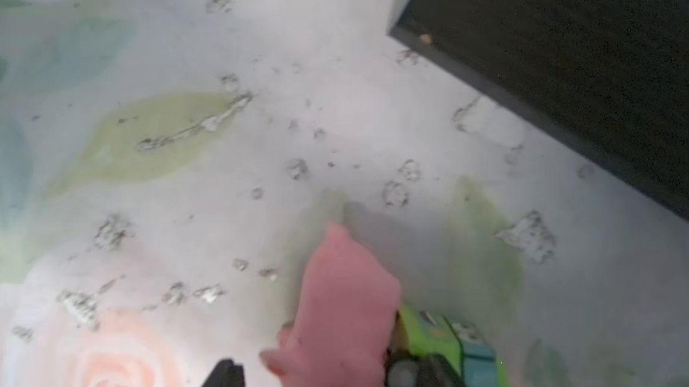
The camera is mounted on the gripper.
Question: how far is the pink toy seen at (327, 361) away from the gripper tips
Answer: About 0.9 centimetres

